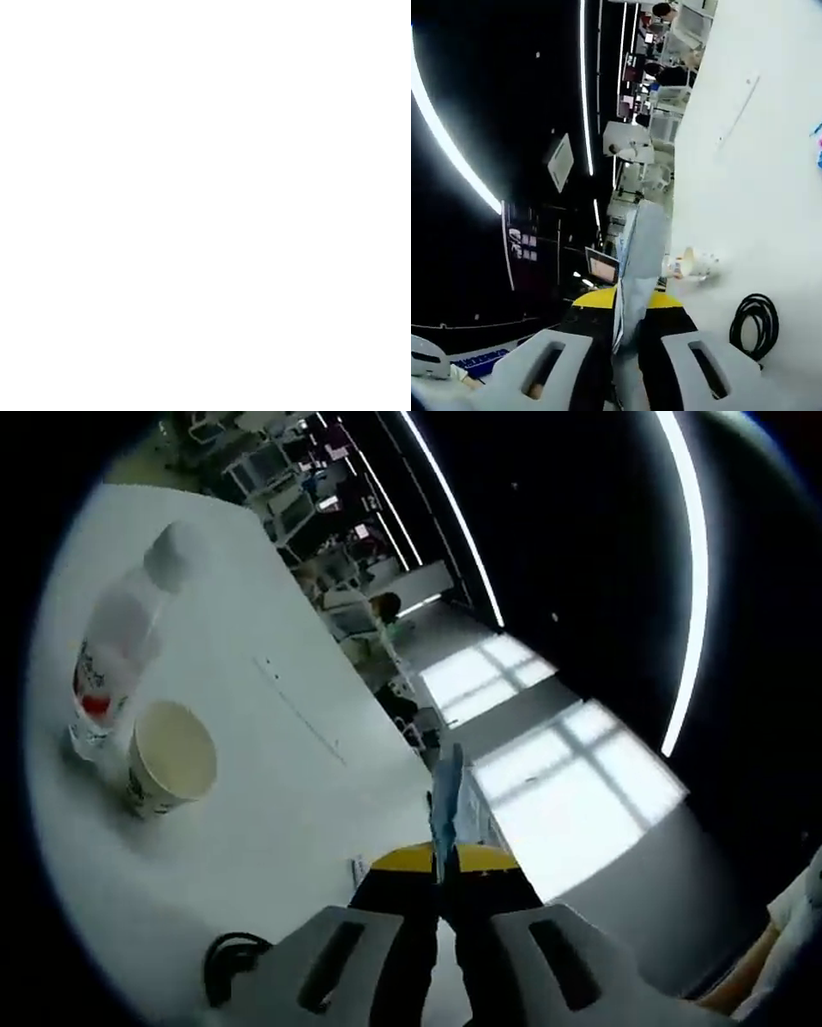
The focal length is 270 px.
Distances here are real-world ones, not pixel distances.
> Point 450,621 and point 627,761: distance?
4.67 m
> Estimate the distance from the camera to point 488,794.
2.71 m
> What distance separates point 627,761 from the camera?
2.31 m
